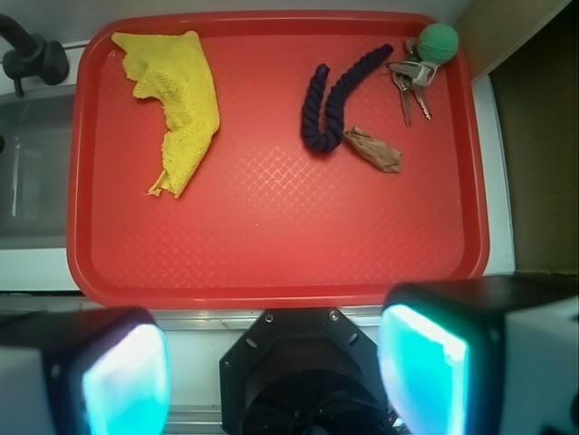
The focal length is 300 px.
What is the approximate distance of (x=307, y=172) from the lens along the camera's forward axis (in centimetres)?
30.1

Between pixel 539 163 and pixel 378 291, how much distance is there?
0.657 feet

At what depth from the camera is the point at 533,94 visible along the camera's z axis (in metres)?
0.268

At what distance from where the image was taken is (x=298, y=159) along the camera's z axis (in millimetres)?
302

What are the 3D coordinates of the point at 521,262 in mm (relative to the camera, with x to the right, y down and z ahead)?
(257, 42, 293)

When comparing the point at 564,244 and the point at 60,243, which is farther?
the point at 60,243

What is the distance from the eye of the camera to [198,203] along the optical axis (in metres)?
0.296

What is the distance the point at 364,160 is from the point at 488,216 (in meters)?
0.146

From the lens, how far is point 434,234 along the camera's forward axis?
0.298 metres

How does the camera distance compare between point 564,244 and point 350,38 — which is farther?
point 350,38

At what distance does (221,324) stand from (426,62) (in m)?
0.331

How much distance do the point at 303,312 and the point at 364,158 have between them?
0.537 ft

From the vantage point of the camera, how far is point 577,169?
225 millimetres

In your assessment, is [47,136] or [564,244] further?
[47,136]

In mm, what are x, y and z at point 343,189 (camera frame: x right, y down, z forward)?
(69, -32, 300)

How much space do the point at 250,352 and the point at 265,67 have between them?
11.02 inches

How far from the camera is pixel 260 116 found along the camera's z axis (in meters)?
0.305

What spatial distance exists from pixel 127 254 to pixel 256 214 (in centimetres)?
13.4

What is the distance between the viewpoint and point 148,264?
0.953 ft

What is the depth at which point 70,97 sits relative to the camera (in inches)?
12.41

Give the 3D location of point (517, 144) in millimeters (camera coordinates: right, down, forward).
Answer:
(253, -81, 293)
